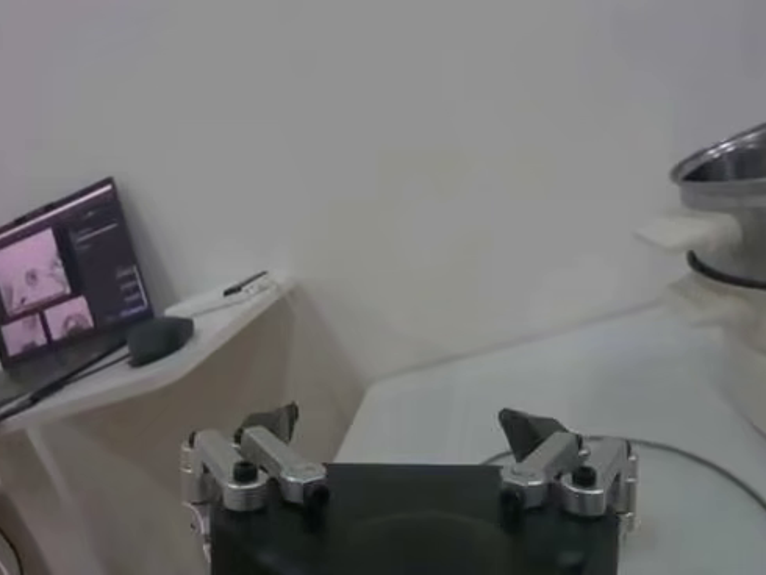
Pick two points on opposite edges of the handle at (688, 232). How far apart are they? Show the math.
Real size ≈ 6.9 cm
Endpoints: (637, 235), (740, 230)
Size in the image = √((740 - 637)² + (235 - 230)²) = 103 px
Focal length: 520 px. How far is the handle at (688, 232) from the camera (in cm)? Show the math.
Depth = focal length · real size / size in the image = 520 · 6.9 / 103 = 34.8 cm
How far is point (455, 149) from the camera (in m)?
0.716
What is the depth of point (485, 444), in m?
0.561
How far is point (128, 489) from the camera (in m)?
1.025
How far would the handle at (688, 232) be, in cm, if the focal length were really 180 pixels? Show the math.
Depth = focal length · real size / size in the image = 180 · 6.9 / 103 = 12.1 cm
